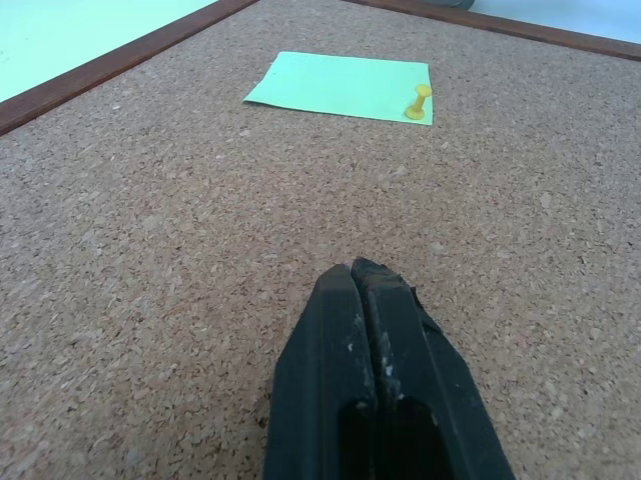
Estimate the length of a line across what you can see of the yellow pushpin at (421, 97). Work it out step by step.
Real span ≈ 1.6 cm
Edges: (411, 119), (427, 85)
Span in pixels = √((427 − 411)² + (119 − 85)²) = 38 px
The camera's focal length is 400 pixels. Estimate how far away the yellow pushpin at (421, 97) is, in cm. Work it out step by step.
Depth = focal length × real span ÷ span in pixels = 400 × 1.6 ÷ 38 = 16.8 cm
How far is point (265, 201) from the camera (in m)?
0.126
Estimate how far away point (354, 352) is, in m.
0.065
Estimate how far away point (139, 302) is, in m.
0.100
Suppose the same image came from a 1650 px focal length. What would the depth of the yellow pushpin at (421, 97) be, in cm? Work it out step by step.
Depth = focal length × real span ÷ span in pixels = 1650 × 1.6 ÷ 38 = 69.5 cm
